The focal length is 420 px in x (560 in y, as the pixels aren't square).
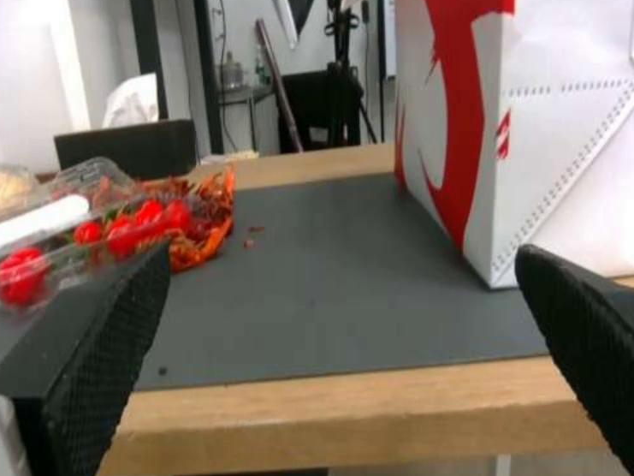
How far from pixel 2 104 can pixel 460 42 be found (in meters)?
0.88

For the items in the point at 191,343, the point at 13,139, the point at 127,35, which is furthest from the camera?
the point at 127,35

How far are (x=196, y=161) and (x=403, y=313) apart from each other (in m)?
0.65

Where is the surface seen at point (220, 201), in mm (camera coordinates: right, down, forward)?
(-107, -30, 455)

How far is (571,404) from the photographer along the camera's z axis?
0.617 feet

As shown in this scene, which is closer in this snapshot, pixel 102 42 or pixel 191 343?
pixel 191 343

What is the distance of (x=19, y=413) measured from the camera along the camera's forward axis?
67 mm

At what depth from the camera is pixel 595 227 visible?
270 millimetres

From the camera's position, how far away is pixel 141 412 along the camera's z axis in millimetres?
214

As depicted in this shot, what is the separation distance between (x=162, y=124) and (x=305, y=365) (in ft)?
2.00

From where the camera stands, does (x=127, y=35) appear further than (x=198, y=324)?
Yes

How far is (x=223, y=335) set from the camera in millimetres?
270

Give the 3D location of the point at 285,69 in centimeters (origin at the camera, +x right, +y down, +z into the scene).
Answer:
(-21.6, -85.4, 280.1)

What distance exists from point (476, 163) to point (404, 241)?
100 mm

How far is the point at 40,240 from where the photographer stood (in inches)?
16.78

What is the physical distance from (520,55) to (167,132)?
0.63 m

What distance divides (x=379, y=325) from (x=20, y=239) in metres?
0.39

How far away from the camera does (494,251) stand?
0.884 feet

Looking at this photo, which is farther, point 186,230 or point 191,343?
point 186,230

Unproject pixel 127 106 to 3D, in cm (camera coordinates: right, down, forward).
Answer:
(-35.9, -18.7, 77.6)

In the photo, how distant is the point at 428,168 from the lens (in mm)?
365

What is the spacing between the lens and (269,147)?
2.41m

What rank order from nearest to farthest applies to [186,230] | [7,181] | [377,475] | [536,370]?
[536,370]
[186,230]
[7,181]
[377,475]
